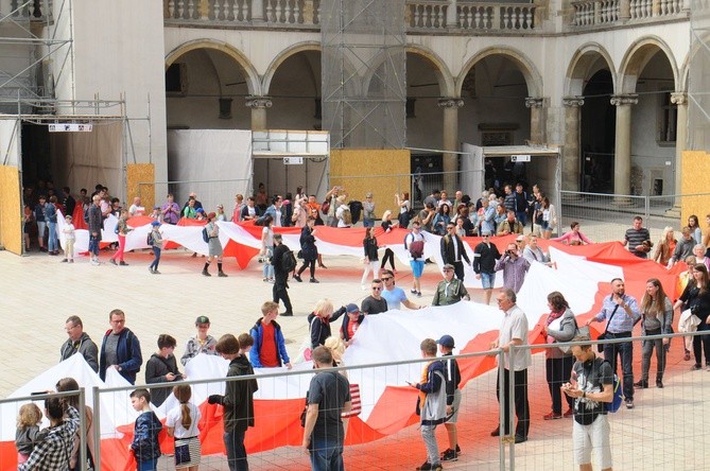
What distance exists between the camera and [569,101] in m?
35.3

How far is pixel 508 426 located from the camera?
10.1m

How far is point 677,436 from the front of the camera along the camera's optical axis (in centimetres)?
1127

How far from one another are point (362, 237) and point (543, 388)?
10.6m

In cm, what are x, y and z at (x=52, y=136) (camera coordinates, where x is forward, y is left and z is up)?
(3453, 863, 283)

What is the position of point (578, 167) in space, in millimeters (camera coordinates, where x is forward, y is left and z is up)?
(35812, -6627, 2026)

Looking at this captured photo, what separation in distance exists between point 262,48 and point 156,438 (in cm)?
2396

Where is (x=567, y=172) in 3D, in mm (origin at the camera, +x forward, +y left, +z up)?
(35562, -6237, 1856)

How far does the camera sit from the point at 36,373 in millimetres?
15180

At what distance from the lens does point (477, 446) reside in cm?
1154

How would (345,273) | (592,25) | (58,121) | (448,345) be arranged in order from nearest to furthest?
(448,345) < (345,273) < (58,121) < (592,25)

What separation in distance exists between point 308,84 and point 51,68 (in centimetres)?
1021

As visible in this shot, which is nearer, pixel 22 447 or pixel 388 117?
pixel 22 447

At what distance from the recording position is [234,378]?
8.72 metres

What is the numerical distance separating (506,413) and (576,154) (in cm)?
2578

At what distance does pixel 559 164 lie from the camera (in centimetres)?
2964

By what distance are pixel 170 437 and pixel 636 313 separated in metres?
5.89

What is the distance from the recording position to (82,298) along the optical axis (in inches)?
823

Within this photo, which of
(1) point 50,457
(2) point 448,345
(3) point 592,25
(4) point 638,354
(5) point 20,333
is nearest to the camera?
(1) point 50,457

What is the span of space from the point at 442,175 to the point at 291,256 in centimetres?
1925

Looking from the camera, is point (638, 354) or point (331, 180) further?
point (331, 180)

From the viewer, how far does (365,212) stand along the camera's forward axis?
27719mm

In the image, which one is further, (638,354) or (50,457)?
(638,354)
